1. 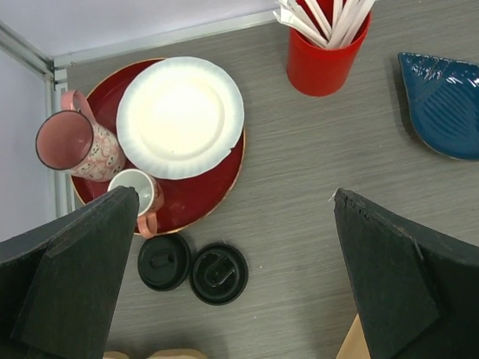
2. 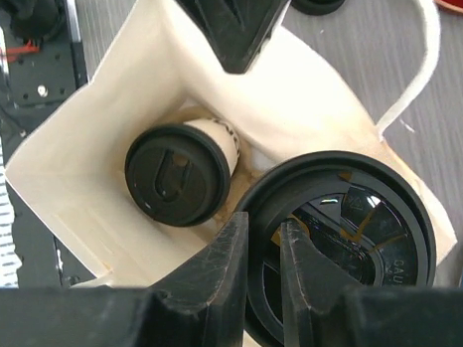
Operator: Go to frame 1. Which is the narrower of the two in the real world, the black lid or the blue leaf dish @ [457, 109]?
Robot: the black lid
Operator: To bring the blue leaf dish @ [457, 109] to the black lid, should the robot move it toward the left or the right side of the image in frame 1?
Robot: left
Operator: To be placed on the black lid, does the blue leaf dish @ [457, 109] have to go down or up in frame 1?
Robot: down
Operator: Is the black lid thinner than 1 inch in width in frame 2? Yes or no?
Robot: no
